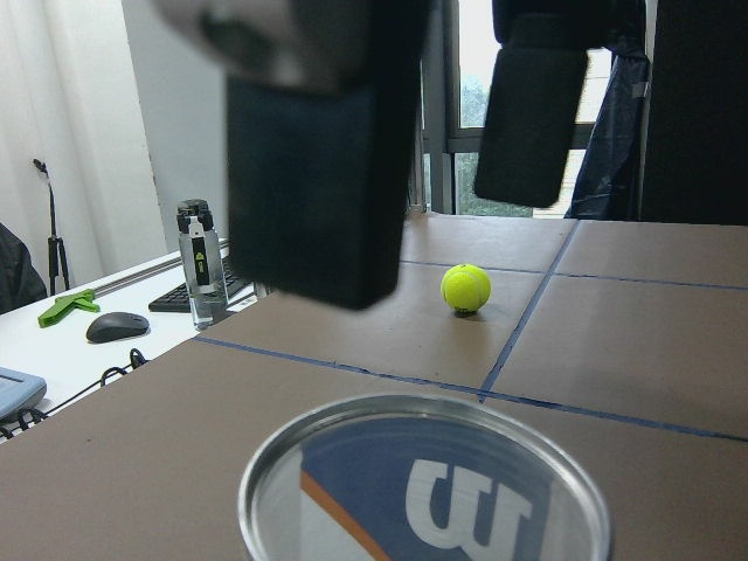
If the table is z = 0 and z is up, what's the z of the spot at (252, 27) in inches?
11.9 in
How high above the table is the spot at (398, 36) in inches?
11.8 in
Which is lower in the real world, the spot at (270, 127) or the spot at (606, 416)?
The spot at (606, 416)
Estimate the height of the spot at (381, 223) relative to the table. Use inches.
10.3 in
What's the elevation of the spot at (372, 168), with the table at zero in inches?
10.8 in
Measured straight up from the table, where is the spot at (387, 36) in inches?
11.8 in
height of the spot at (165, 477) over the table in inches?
0.0 in
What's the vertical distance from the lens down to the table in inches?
11.3 in
